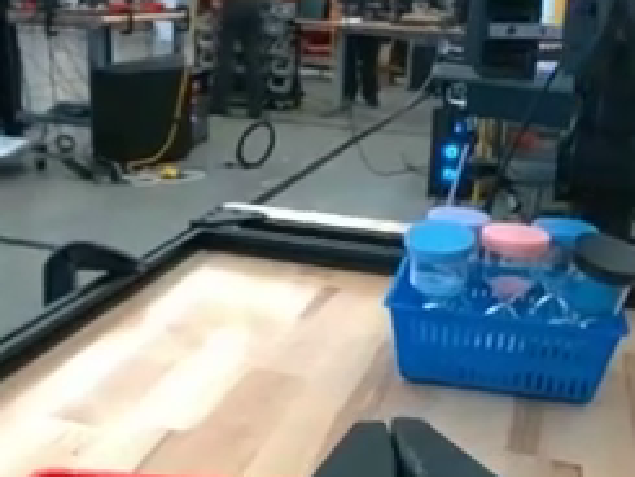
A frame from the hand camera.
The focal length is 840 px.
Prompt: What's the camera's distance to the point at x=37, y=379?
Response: The point at x=37, y=379 sits about 53.4 cm away.

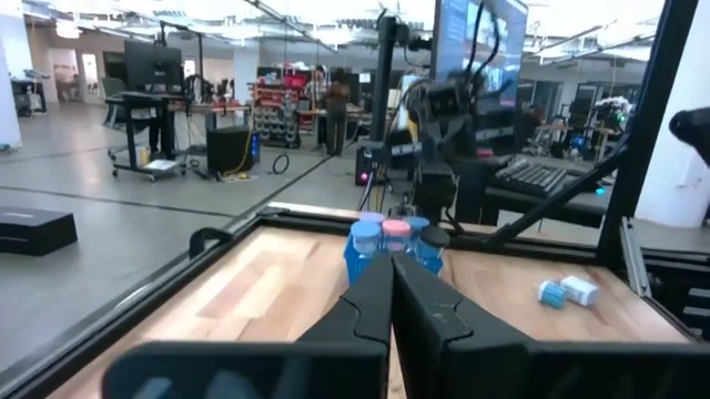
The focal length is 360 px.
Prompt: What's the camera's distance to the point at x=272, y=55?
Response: The point at x=272, y=55 sits about 516.7 cm away.

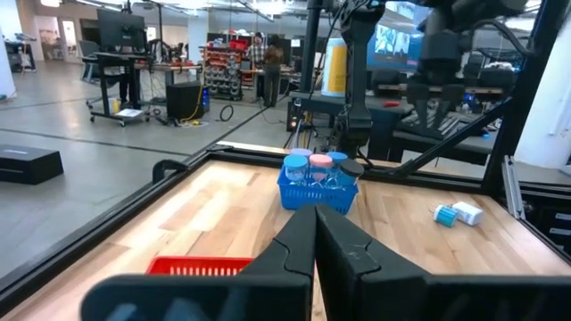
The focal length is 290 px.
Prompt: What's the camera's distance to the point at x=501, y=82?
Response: The point at x=501, y=82 sits about 39.1 cm away.

